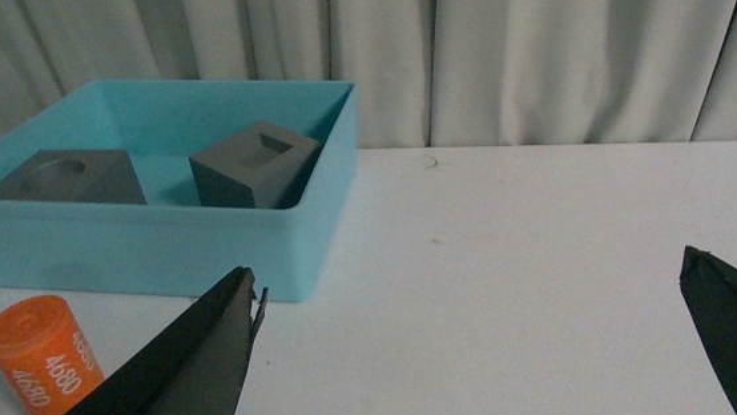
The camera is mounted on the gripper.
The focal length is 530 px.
Need to align with the cylinder: what's my horizontal and vertical correction? Answer in a sentence.
Before approaching the cylinder, the arm must first move 23.2 cm to the left and 18.9 cm down.

After a 70 cm push forward along its pointing axis, is the end effector still shy of the square-recess cube at 260,166? True or false?
False.

How far away along the pointing direction is the cylinder from the gripper fingertips? Answer in a sentence.
Along the gripper's pointing direction, the cylinder lies ahead of the fingertips by 14.1 cm.

Sideways distance, fingertips to the square-recess cube at 260,166? Answer in a sentence.
The lateral offset of the square-recess cube at 260,166 from the gripper fingertips is 13.8 cm to the left.

